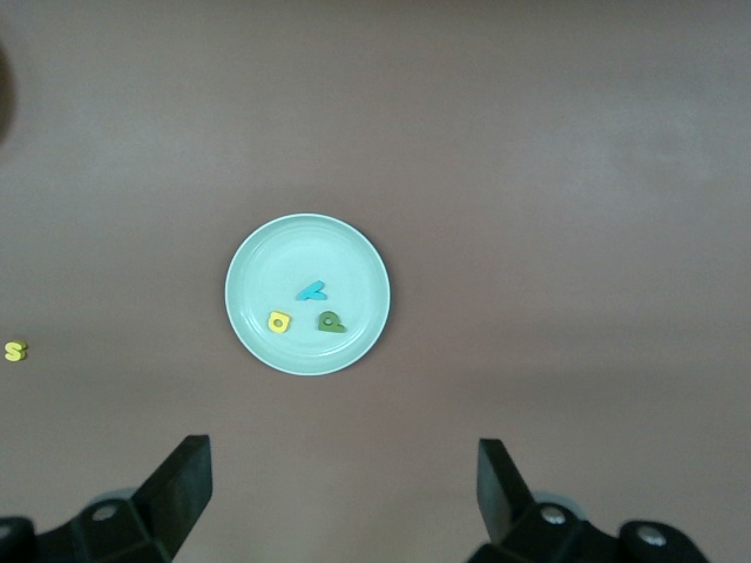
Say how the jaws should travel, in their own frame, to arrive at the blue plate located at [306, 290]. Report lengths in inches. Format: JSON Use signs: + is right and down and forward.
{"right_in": -2.9, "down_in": -0.2, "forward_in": 15.9}
